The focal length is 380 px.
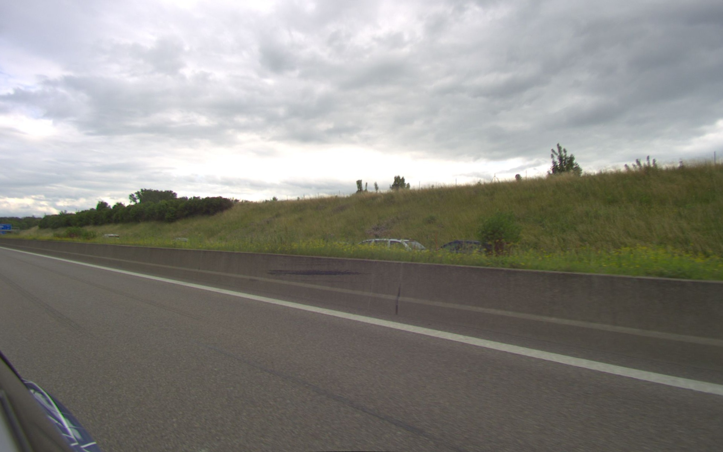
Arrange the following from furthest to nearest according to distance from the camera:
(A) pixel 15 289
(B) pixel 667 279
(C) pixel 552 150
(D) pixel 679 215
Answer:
(C) pixel 552 150
(D) pixel 679 215
(A) pixel 15 289
(B) pixel 667 279

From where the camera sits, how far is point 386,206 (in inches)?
2094

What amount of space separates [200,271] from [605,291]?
412 inches

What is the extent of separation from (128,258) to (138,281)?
5004 millimetres

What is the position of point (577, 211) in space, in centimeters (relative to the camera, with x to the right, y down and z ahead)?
(2006, -113, 3398)

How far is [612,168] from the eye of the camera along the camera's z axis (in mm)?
37526

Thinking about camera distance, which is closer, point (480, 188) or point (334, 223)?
point (480, 188)

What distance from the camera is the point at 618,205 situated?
32946 millimetres

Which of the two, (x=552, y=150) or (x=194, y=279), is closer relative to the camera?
(x=194, y=279)

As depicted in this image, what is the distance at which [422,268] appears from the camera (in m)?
6.43

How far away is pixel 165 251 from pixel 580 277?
12996 millimetres

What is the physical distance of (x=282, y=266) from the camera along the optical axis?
894 cm

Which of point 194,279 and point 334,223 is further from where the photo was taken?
point 334,223

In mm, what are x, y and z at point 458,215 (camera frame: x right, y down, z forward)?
(11524, -1025, 42450)

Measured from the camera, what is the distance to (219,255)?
10914 millimetres

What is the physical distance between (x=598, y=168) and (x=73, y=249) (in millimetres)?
44930

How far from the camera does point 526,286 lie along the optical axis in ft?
17.4

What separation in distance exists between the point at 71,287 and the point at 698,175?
43.5m

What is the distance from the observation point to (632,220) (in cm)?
2995

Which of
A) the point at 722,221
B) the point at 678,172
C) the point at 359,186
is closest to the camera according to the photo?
the point at 722,221

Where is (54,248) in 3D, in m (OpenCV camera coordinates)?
(-20.35, 1.53, 25.36)

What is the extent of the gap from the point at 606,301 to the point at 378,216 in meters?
46.6

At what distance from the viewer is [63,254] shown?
2326cm
